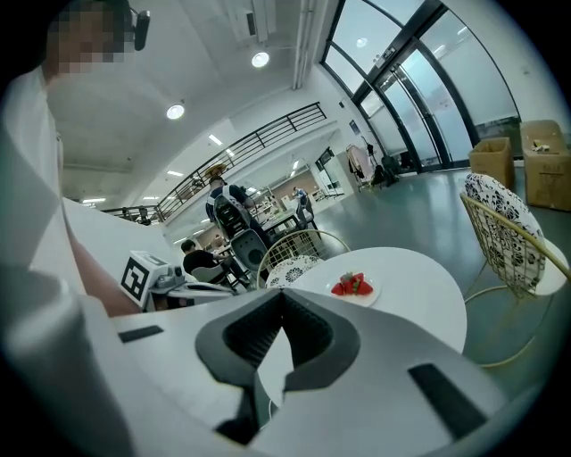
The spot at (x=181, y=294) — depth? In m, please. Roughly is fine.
Approximately 0.16 m.
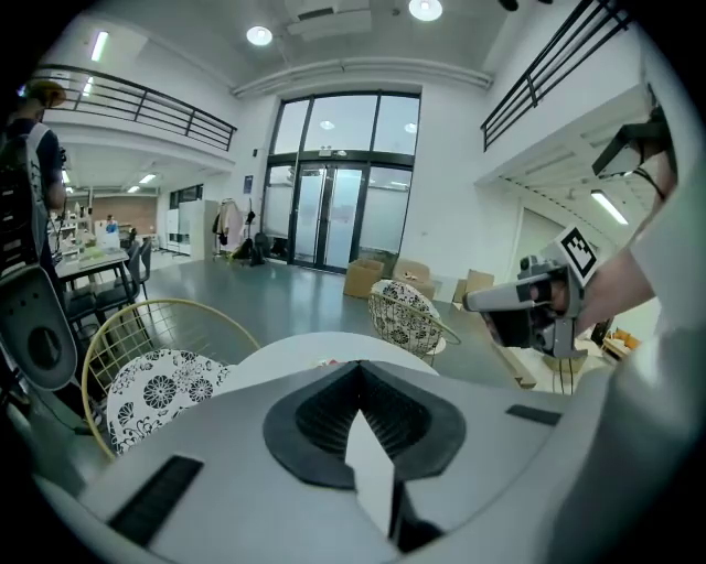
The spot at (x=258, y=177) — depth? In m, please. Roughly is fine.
Approximately 3.26 m.
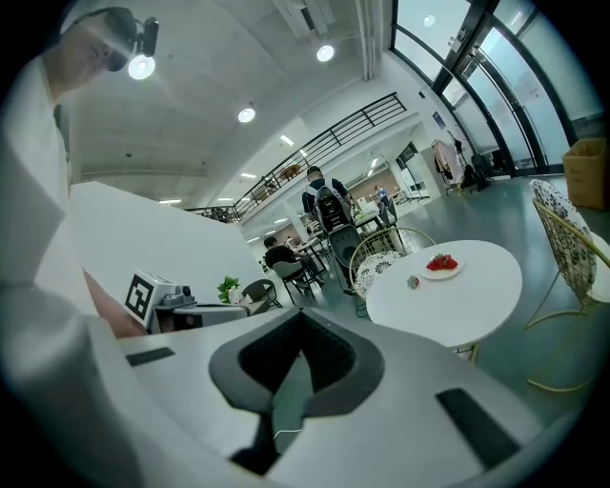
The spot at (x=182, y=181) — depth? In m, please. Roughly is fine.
Approximately 4.86 m.
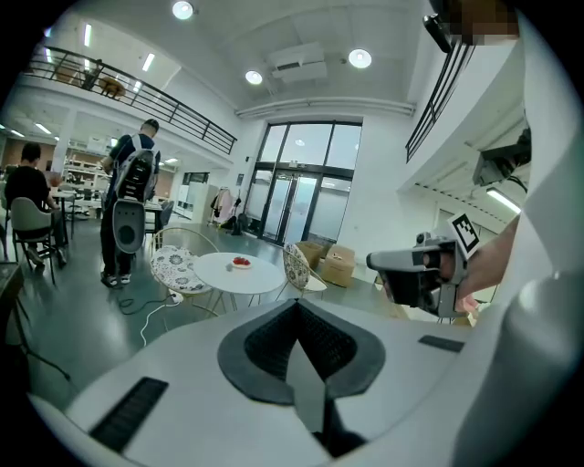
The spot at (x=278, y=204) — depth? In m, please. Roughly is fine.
Approximately 4.45 m.
